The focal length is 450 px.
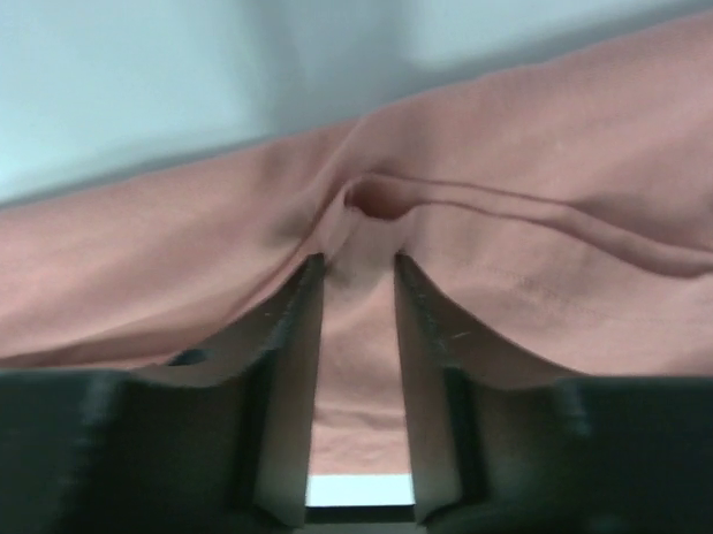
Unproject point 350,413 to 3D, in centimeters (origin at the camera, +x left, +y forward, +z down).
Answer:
(0.2, 20.2, 6.7)

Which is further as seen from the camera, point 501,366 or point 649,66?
point 649,66

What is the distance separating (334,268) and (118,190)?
78 mm

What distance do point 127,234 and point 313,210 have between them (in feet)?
0.229

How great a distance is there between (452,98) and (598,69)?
40 millimetres

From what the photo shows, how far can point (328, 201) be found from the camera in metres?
0.147

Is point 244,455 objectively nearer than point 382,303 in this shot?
Yes

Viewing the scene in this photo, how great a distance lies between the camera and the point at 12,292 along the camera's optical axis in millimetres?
177

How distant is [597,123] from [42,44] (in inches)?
6.40

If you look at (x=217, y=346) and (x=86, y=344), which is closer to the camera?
(x=217, y=346)

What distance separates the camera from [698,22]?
4.49 inches

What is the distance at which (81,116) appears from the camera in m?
0.138

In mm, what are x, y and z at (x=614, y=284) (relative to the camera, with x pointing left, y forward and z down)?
(-91, 156, 6)

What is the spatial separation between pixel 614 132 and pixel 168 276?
0.158 metres

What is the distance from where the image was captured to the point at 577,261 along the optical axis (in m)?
0.153

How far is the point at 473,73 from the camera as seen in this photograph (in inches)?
4.94

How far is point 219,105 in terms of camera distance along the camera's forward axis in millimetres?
134

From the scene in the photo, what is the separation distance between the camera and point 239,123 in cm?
13.6

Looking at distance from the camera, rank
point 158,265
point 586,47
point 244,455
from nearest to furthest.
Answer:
point 244,455, point 586,47, point 158,265

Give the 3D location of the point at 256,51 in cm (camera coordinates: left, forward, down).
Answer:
(2.8, 12.5, -6.1)

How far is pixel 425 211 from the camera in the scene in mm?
148

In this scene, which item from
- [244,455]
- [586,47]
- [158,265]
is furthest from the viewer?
[158,265]

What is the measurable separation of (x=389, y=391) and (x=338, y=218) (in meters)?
0.086
